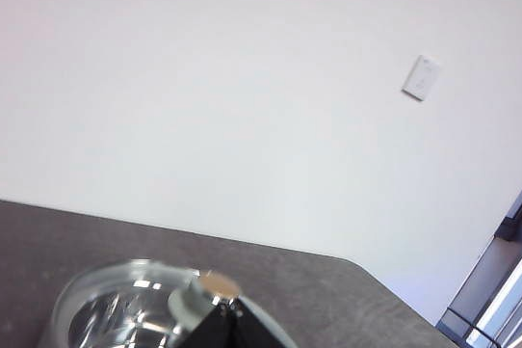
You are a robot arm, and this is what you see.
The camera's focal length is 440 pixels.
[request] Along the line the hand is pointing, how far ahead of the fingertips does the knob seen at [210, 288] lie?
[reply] 21.0 cm
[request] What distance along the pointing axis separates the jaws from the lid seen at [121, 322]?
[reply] 25.3 cm
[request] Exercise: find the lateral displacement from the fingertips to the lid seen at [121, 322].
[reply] left 10.6 cm
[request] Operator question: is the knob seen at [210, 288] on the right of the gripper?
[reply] no
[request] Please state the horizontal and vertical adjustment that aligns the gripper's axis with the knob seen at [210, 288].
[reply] left 1.7 cm, down 10.7 cm
